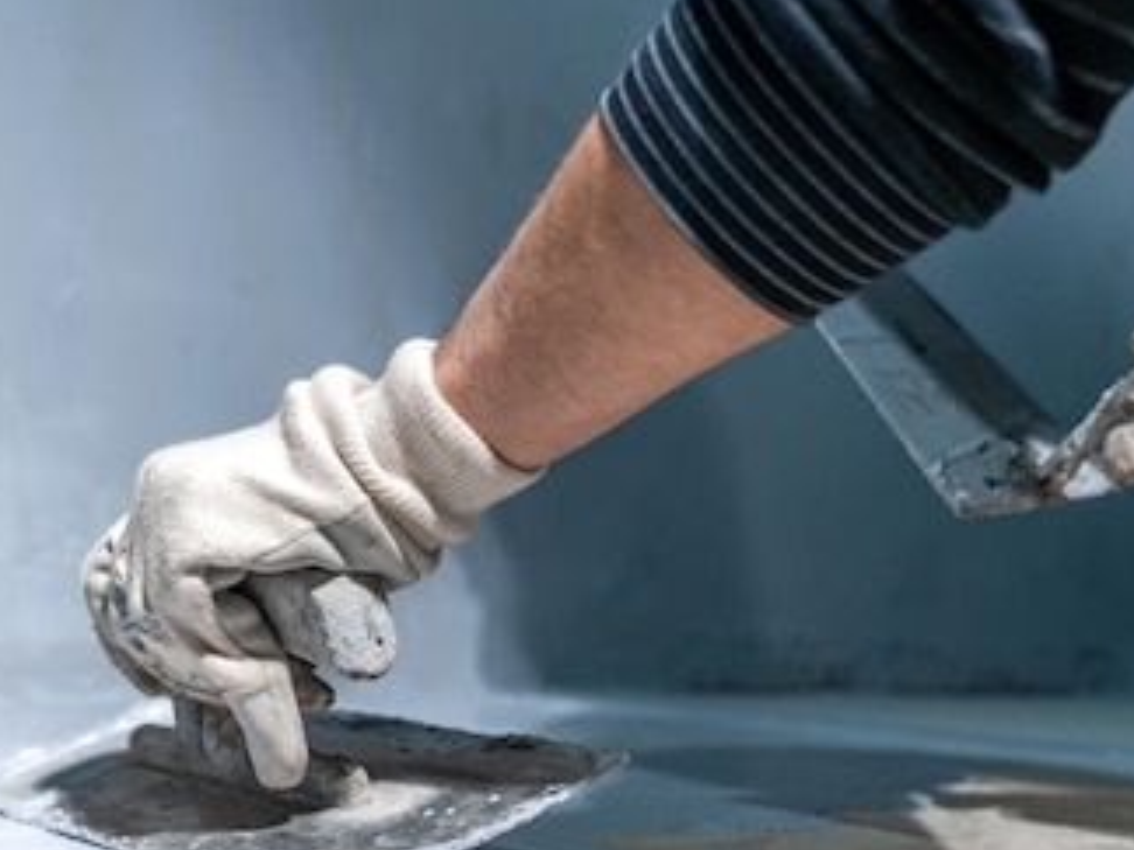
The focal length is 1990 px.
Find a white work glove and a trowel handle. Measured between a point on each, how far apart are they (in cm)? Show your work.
White work glove: pixel (285, 522), depth ≈ 75.8 cm
Trowel handle: pixel (327, 620), depth ≈ 76.6 cm
Difference across the image ≈ 4.0 cm
Depth difference = 76.6 − 75.8 = 0.8 cm
Straight-line distance = √(difference across the image² + depth difference²) = √(4.0² + 0.8²) = 4.1 cm
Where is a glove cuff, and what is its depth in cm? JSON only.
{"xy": [428, 452], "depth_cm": 75.2}
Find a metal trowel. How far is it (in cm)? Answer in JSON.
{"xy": [320, 820], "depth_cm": 78.1}
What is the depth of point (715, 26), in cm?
63.6
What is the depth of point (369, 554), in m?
0.769
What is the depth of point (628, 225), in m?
0.670
